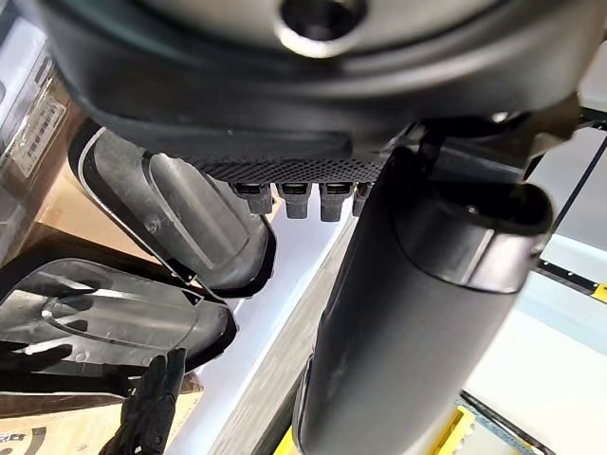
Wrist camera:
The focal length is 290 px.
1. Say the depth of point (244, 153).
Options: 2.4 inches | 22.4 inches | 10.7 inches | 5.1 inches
2.4 inches
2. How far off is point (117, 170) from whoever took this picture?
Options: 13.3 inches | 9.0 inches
9.0 inches
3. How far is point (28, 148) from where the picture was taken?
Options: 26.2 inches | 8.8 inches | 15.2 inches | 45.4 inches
8.8 inches
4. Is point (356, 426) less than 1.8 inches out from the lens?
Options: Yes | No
No
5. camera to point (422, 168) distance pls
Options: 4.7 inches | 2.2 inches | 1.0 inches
2.2 inches
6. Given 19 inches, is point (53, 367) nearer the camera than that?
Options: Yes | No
Yes
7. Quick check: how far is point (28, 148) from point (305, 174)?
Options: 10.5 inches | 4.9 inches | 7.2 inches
10.5 inches
